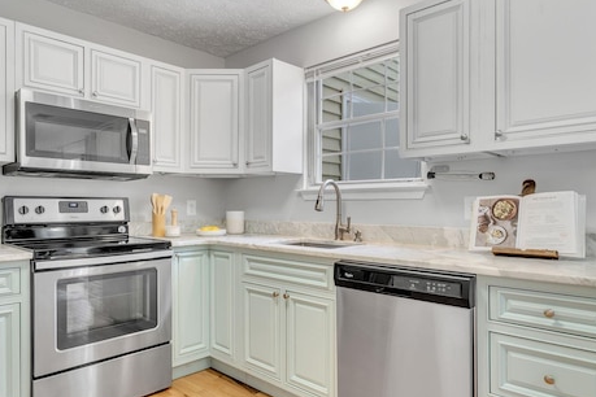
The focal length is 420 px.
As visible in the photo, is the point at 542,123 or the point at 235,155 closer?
the point at 542,123

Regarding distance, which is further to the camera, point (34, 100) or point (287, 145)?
point (287, 145)

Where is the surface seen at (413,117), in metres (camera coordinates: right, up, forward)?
(0.61, 0.43, 2.32)

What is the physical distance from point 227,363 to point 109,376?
77cm

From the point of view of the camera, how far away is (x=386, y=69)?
116 inches

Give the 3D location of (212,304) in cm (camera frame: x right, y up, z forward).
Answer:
(-60, -73, 289)

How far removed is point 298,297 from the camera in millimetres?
2361

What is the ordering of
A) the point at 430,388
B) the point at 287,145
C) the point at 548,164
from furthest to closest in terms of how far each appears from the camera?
the point at 287,145
the point at 548,164
the point at 430,388

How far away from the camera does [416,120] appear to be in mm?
2311

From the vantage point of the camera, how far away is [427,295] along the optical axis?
1.83 m

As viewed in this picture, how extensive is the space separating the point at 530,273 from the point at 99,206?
2.61 metres

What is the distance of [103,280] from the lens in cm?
233

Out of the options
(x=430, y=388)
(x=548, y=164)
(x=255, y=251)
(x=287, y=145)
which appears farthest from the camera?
(x=287, y=145)

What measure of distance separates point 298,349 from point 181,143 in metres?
1.76

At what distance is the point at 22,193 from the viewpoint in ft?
8.57

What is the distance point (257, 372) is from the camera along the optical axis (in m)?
2.58

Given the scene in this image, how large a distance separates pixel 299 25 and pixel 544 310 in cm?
264

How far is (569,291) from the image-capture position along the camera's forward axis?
152 cm

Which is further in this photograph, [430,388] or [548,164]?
[548,164]

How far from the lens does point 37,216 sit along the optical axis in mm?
2620

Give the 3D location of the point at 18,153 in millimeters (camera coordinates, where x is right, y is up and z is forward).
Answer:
(-1588, 255, 2315)

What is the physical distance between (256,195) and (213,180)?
46 cm

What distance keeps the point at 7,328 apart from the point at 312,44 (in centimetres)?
272
